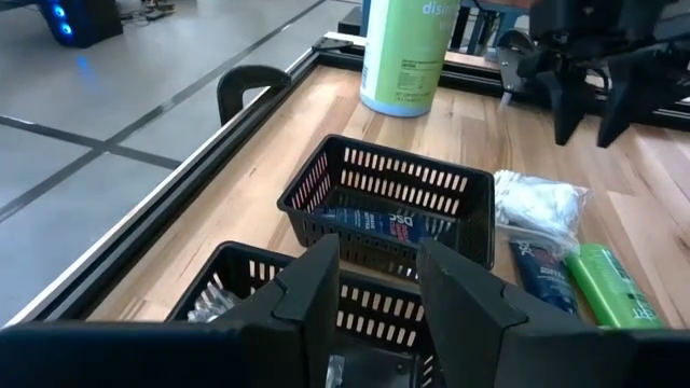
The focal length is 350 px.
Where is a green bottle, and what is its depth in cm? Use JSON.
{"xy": [623, 310], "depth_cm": 24.8}
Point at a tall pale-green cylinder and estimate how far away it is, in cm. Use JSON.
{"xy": [411, 23], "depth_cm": 40.9}
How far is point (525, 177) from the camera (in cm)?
36.5
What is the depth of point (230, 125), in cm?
40.6
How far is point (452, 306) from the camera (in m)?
0.08
